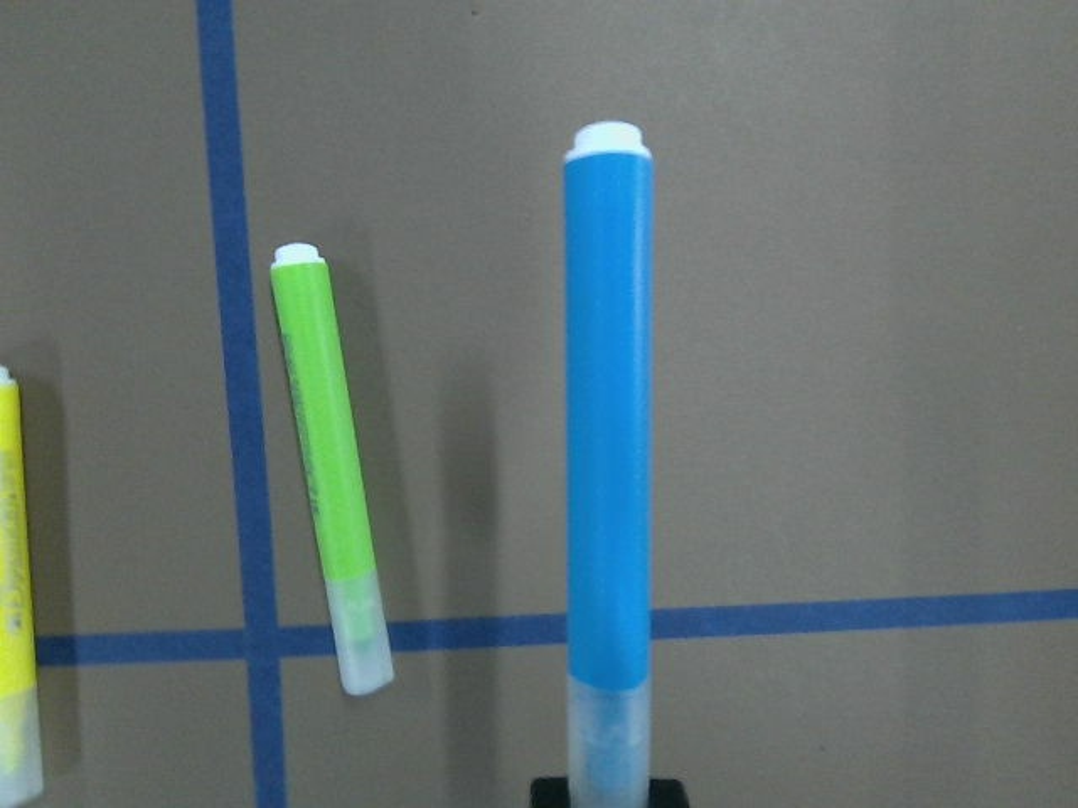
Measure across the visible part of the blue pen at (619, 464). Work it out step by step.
Actual size ≈ 1.3 cm
Opposite edges: (568, 464), (649, 464)
Apparent size = 649 − 568 = 81 px
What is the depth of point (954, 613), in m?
0.249
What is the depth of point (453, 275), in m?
0.234
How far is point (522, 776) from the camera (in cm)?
24.9
